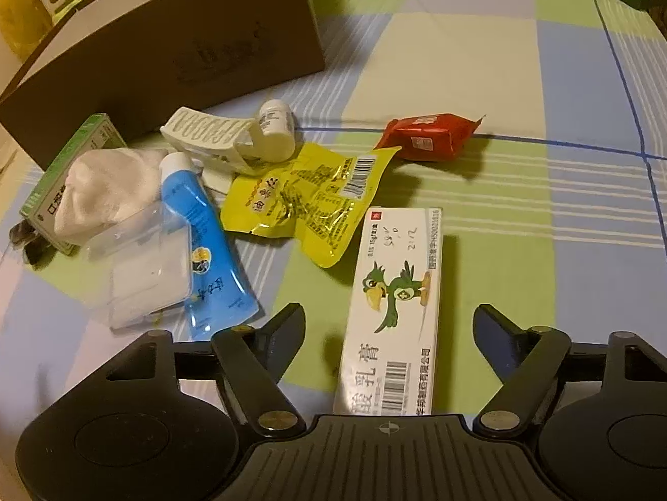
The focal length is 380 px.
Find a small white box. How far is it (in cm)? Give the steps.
Position in the image: (390, 337)
Edges: (349, 308), (437, 314)
Size in pixels = sqrt((437 - 349)**2 + (314 - 308)**2) = 88 px
Physical size ~ 3.8 cm
Distance from the camera = focal length * physical size / size in pixels = 380 * 3.8 / 88 = 16.4 cm
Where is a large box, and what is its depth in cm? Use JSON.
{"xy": [210, 23], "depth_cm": 23.8}
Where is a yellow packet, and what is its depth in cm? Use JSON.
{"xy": [314, 197], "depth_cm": 21.1}
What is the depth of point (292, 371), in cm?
17.5
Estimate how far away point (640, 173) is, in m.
0.212
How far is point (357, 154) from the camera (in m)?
0.250
